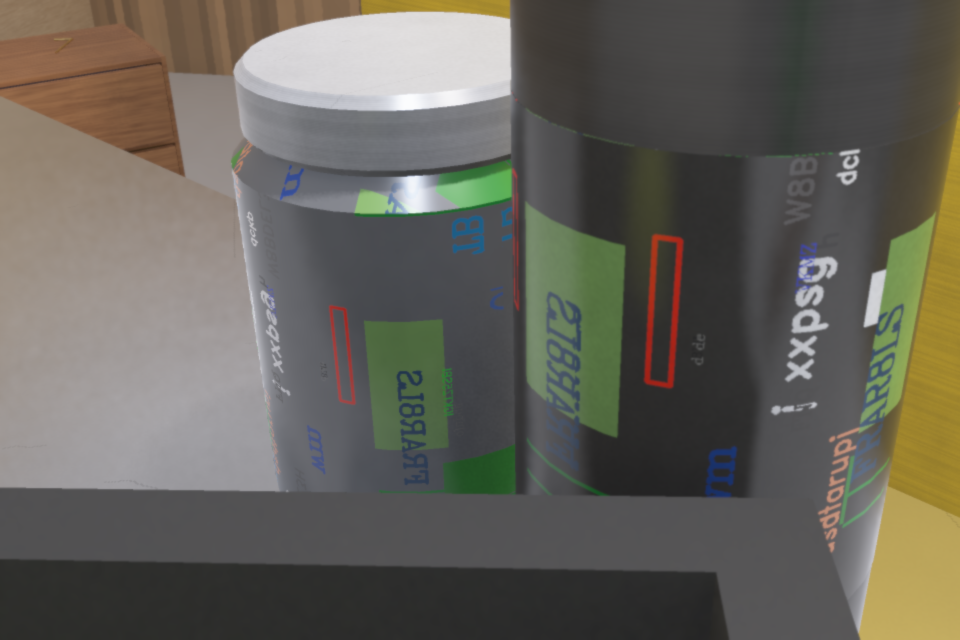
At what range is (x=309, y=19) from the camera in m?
3.519

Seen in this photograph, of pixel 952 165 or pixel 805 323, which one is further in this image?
pixel 952 165

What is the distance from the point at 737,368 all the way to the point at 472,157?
75 millimetres

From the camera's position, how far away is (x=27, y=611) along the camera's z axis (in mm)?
131

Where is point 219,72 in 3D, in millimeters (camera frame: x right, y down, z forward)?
(-882, -838, 3692)

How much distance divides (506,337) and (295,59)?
0.067 m

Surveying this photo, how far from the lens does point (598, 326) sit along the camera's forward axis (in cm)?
14.3

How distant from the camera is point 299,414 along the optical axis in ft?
0.736

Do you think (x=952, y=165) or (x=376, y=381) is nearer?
(x=376, y=381)

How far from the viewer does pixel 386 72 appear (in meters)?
0.201

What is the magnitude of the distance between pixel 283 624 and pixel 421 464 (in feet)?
0.297

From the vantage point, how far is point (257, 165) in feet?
0.683

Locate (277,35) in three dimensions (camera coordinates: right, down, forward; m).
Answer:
(-0.042, -0.059, 0.227)

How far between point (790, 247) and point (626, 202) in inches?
0.80

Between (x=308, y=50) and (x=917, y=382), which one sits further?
(x=917, y=382)

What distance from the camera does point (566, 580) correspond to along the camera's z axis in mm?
124

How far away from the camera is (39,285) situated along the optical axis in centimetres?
36.1
